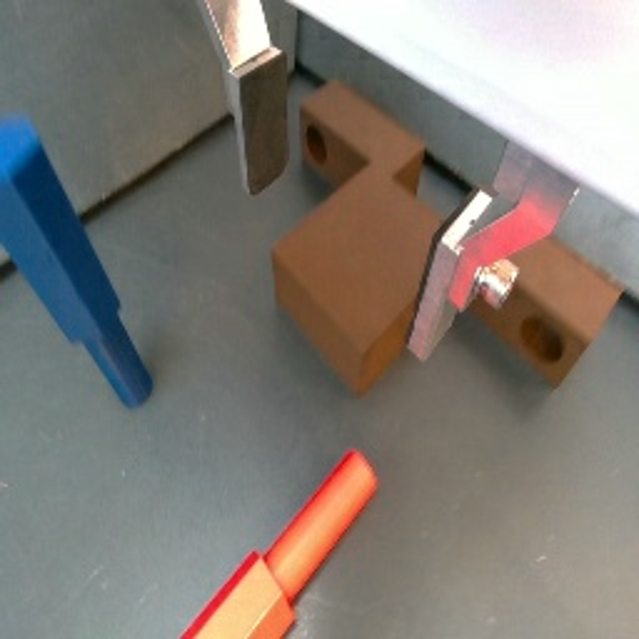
viewer distance to the blue peg at (66, 263) ... 11.8 centimetres
viewer distance to the red peg at (300, 550) ... 13.5 centimetres
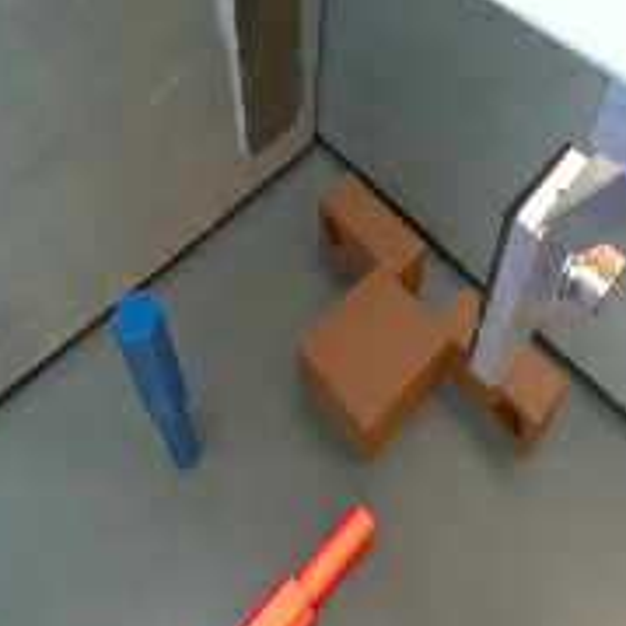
viewer distance to the blue peg at (159, 375) ... 25.3 centimetres
viewer distance to the surface at (393, 326) ... 32.1 centimetres
